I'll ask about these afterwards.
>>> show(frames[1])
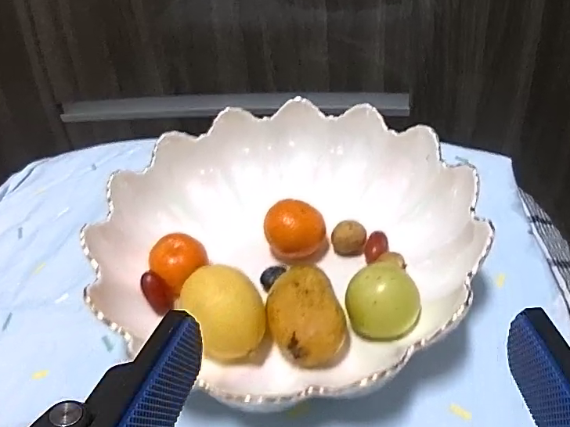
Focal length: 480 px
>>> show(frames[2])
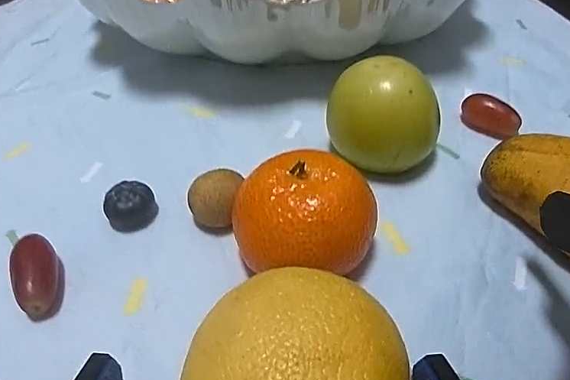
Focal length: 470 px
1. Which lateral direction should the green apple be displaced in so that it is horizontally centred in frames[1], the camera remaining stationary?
left
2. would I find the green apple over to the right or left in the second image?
right
